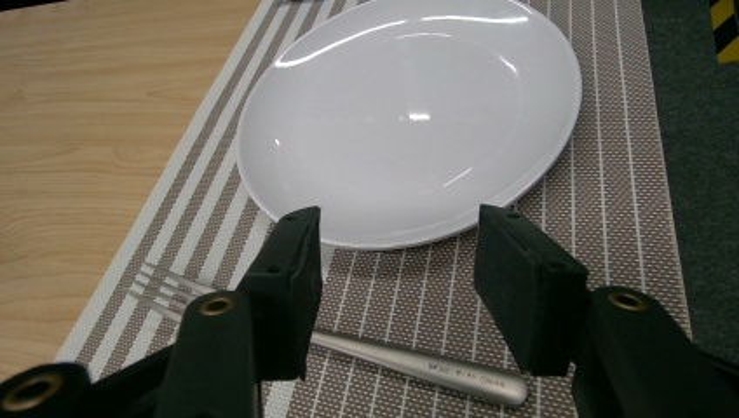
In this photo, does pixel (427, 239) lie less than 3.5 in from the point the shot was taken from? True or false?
False

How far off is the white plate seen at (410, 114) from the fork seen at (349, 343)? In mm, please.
Around 141 mm

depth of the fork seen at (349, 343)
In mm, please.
Around 173 mm

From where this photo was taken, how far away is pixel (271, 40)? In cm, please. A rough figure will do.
Around 32 cm

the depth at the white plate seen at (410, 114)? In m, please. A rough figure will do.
Around 0.24 m

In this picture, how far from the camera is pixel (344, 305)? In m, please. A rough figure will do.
Around 0.19 m

